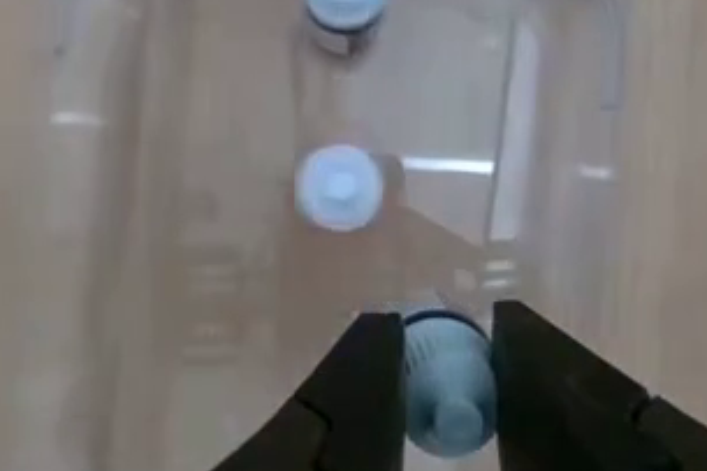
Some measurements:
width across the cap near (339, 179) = 0.018m
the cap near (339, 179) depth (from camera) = 0.149m
